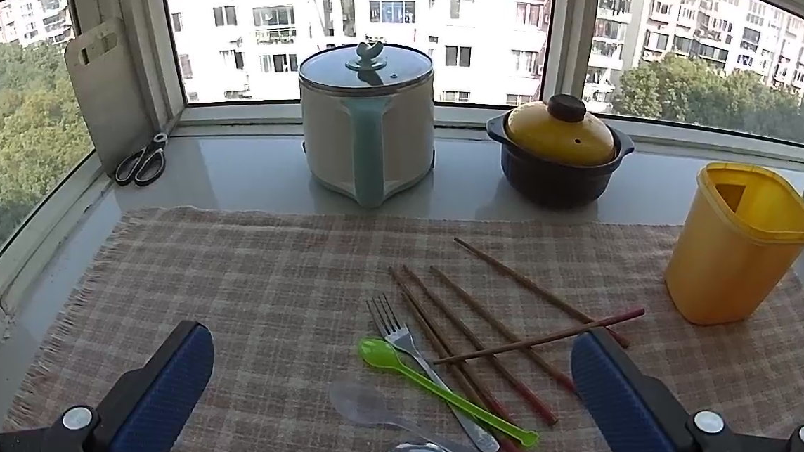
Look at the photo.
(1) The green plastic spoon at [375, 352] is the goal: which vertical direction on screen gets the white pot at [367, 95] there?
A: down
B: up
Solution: A
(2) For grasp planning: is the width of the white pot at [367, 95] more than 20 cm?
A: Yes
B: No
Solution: B
